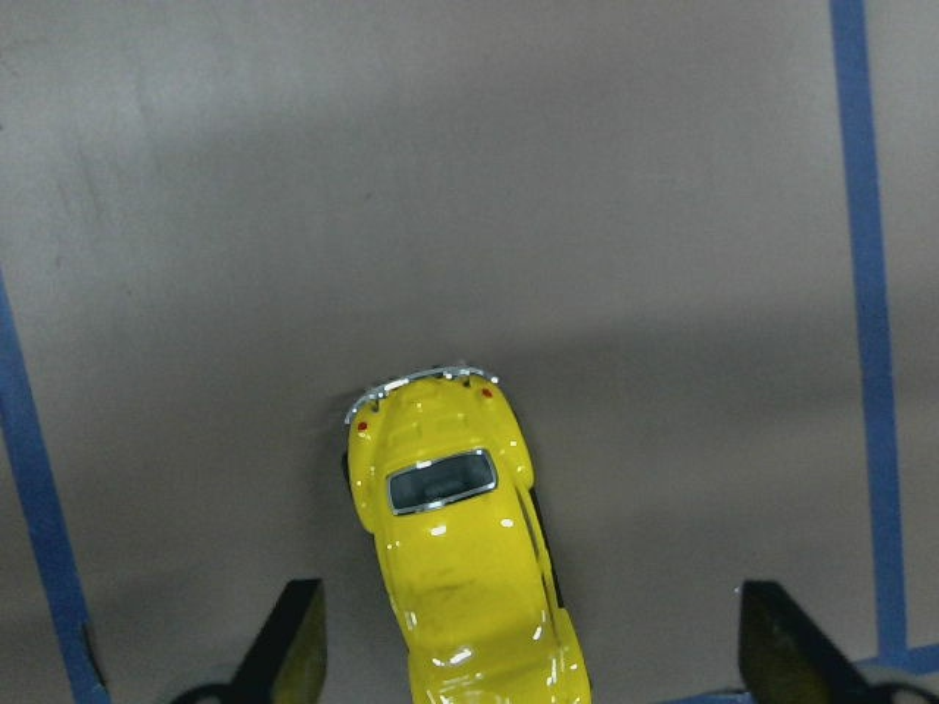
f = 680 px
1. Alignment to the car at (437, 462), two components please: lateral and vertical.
Left 21 millimeters / up 31 millimeters.
